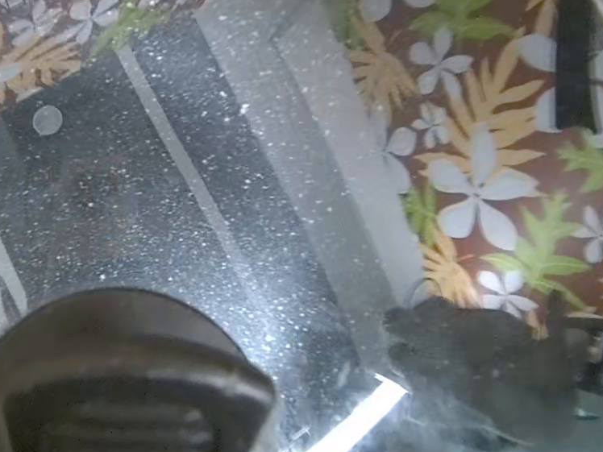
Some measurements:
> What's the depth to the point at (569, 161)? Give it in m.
~0.185 m
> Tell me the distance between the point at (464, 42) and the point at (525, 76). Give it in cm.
~1.9 cm
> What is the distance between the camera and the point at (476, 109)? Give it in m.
~0.196 m
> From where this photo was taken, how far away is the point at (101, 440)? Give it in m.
~0.069 m
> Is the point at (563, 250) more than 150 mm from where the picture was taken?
Yes
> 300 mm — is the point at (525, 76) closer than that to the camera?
Yes
